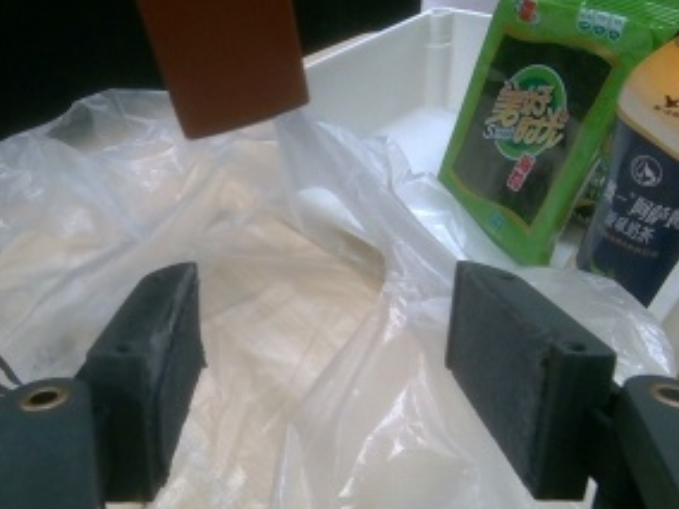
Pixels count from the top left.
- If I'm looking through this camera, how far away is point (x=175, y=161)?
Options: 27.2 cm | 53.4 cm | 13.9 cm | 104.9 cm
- 27.2 cm
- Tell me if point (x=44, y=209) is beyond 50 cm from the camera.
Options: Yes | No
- No
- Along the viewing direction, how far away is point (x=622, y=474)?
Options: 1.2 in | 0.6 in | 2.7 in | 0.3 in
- 2.7 in
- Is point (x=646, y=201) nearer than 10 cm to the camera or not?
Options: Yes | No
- No
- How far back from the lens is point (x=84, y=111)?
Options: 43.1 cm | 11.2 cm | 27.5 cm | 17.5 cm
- 27.5 cm
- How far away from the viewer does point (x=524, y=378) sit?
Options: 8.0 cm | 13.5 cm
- 8.0 cm
